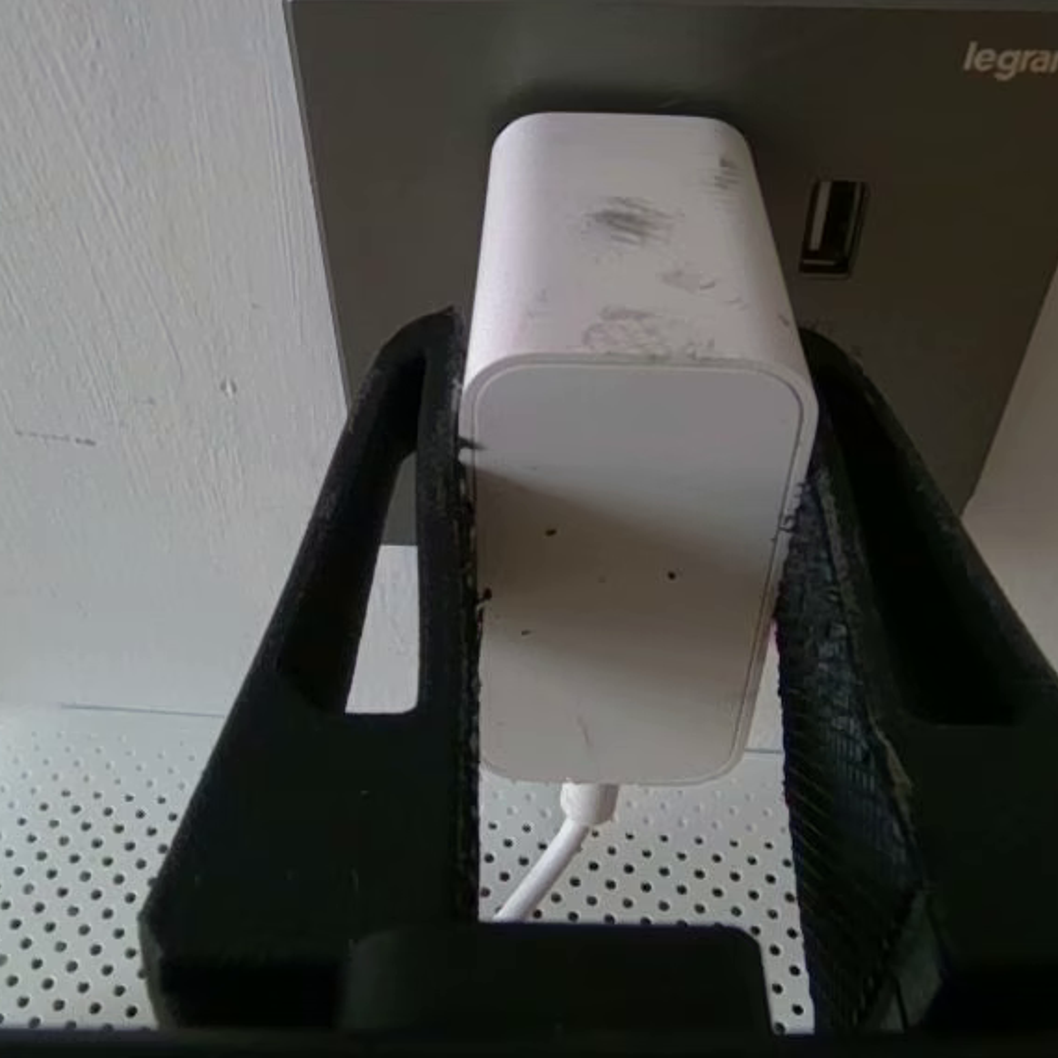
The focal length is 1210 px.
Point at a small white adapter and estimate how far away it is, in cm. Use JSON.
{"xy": [633, 411], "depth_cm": 10.3}
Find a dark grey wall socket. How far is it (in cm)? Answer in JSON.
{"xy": [916, 86], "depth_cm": 12.7}
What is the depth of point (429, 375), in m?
0.118
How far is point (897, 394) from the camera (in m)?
0.158
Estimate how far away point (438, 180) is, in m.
0.141
